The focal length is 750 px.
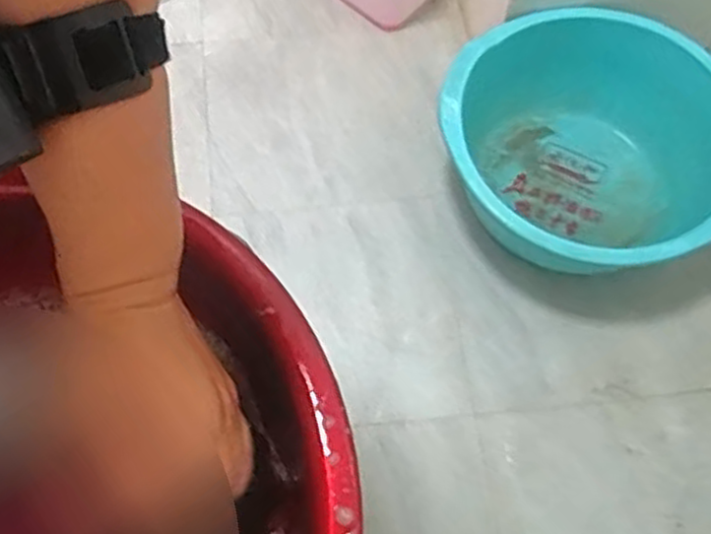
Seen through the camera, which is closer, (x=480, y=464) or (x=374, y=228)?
(x=480, y=464)

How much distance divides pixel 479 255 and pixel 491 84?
265 mm

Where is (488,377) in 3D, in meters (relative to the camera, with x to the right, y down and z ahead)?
(0.159, 0.133, 0.935)

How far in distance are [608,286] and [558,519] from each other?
0.288 metres

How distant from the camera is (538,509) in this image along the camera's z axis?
2.912ft

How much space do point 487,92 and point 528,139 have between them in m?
0.099

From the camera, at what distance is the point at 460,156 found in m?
0.865

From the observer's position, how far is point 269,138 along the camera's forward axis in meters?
1.056

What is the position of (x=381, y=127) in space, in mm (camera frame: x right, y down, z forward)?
(35, -196, 1060)

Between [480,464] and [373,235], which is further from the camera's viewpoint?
[373,235]

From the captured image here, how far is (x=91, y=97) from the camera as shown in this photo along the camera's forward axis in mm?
276

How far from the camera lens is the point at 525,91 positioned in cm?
106.7

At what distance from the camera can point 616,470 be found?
35.48 inches

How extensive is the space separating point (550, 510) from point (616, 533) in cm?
7.1

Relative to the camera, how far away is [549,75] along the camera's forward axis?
1.047 metres

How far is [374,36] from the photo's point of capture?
3.617 ft

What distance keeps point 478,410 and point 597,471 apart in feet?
0.480

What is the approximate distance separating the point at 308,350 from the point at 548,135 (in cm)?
77.8

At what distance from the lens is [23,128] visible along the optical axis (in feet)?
0.872

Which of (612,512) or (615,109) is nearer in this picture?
(612,512)

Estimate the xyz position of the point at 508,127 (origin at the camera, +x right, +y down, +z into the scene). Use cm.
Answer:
(21.3, -19.8, 108.1)
